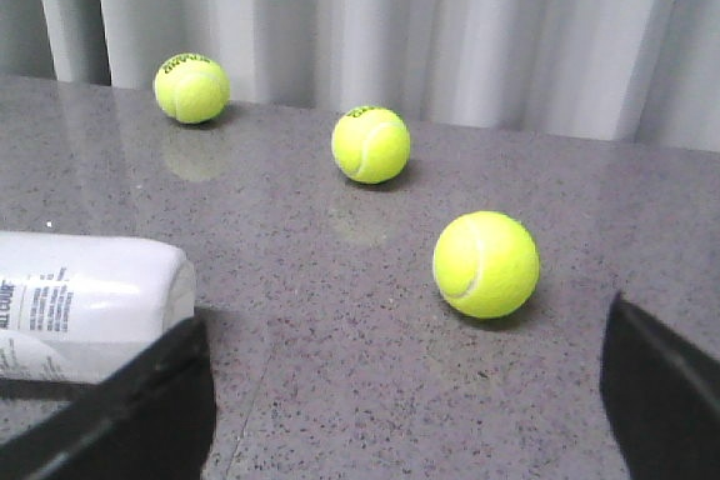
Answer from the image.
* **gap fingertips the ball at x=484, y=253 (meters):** 0.258
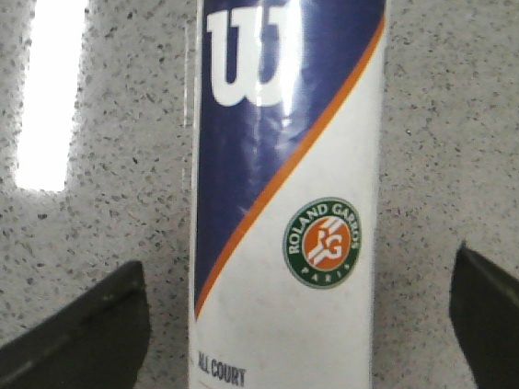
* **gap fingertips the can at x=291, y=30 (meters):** 0.074
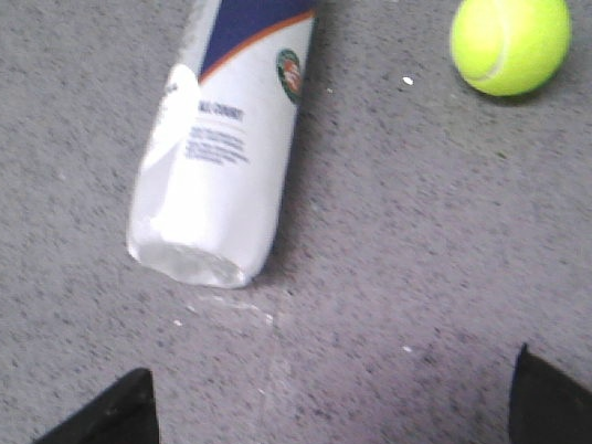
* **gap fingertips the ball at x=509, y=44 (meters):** 0.256
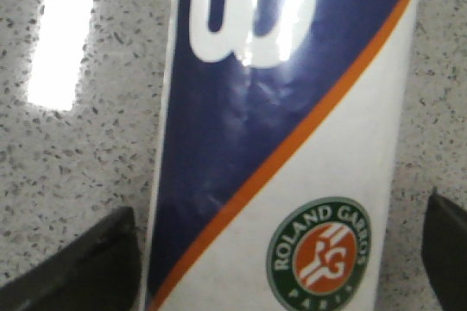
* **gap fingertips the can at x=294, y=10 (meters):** 0.062
